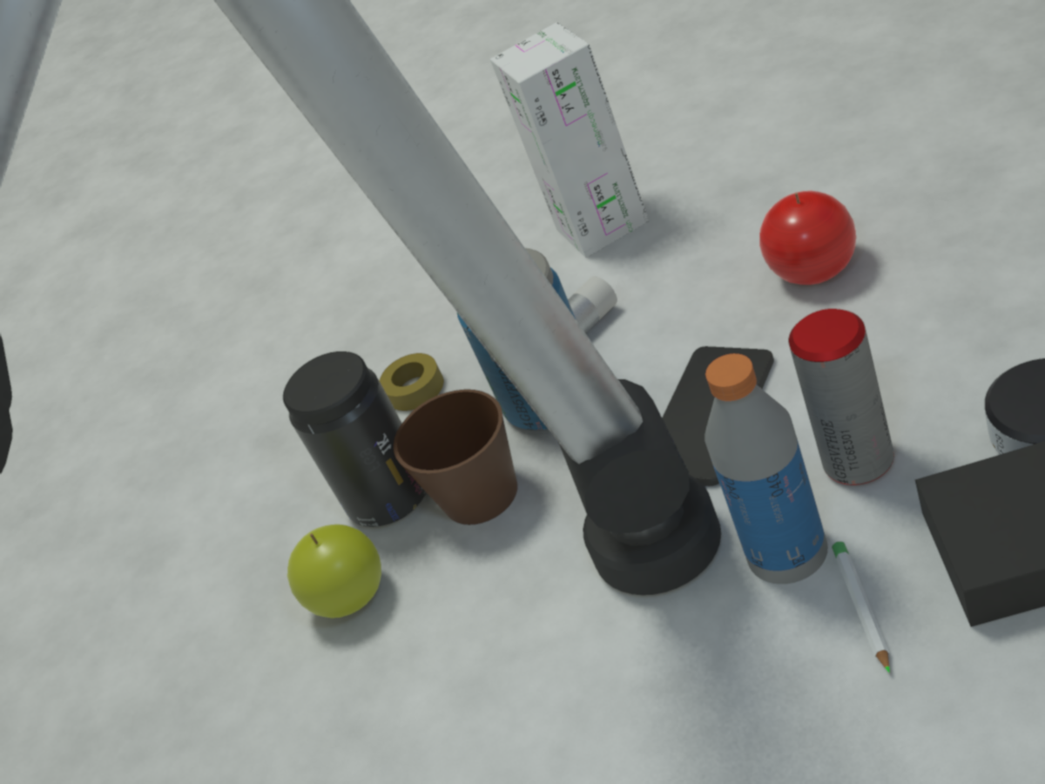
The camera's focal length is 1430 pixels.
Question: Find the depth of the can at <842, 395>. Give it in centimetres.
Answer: roughly 98.9 centimetres

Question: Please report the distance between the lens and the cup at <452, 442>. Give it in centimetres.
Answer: roughly 118.2 centimetres

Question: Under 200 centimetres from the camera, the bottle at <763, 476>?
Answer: yes

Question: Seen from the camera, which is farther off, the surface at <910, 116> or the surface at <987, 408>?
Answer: the surface at <910, 116>

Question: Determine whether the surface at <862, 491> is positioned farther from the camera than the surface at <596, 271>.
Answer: no

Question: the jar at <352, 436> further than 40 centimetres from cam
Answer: yes

